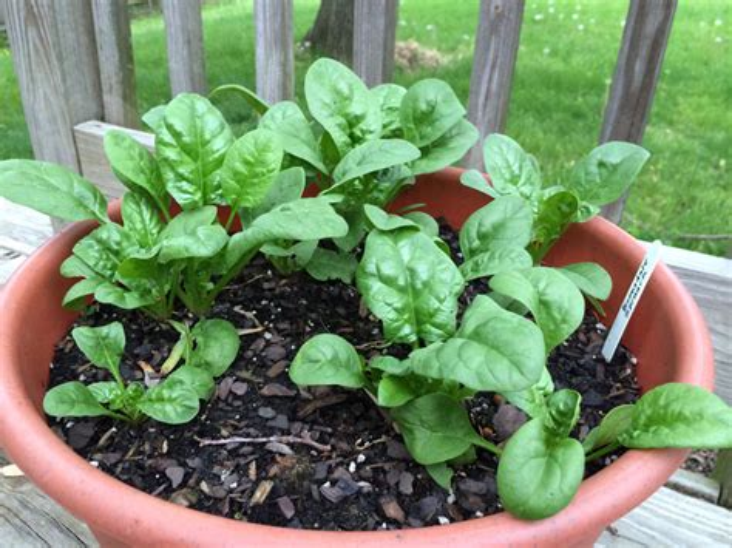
How far away from the viewer does the white plant label sit, in m? Roughly is fine. -> 0.64
The green leaf @ [485, 351]: how wide, in m? Roughly is fine. -> 0.05
The white plant label @ [632, 300] from the small twig in soil @ [267, 440], distance, in m? Roughly is fine. -> 0.23
Check the length of the small twig in soil. Give it in m. Roughly is fine. -> 0.08
quick check: the small twig in soil or the green leaf @ [485, 351] closer to cam? -> green leaf
